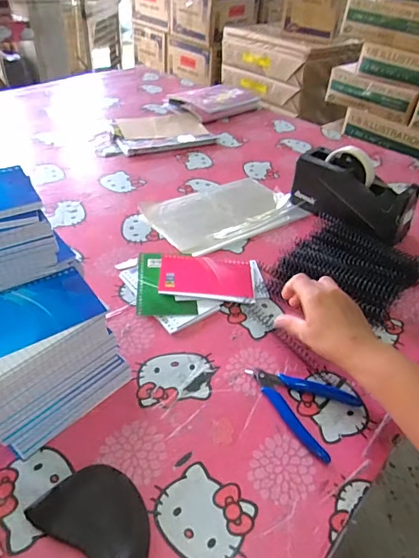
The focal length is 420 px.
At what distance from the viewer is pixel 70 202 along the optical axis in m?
0.733

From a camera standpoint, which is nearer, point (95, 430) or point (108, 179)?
point (95, 430)

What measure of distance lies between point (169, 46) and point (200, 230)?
7.746 feet

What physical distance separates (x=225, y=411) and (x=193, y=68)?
2.560m

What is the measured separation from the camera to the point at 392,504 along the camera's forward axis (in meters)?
1.165

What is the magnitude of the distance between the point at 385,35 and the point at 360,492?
5.644 ft

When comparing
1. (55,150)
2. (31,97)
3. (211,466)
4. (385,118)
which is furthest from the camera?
(385,118)

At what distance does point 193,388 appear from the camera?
18.32 inches

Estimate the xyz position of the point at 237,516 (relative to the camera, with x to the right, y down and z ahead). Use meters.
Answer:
(0.025, 0.210, 0.371)

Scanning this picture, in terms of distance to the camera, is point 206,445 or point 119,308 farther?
point 119,308

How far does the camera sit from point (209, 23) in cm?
231.7

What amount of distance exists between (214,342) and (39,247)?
0.755 feet

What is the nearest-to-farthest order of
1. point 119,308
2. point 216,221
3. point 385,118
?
1. point 119,308
2. point 216,221
3. point 385,118

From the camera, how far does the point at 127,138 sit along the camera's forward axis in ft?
3.077

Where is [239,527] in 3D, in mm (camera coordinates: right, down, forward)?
(26, 216, 365)

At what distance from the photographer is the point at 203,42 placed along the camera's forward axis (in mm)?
2414

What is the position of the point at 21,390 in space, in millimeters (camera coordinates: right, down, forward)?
(-165, 97, 368)

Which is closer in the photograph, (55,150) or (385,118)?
(55,150)

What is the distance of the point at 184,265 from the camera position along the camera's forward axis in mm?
605

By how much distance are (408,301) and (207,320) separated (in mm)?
285

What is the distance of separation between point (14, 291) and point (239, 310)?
0.898 ft

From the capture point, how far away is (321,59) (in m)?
1.976

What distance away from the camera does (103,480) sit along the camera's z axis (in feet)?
1.194
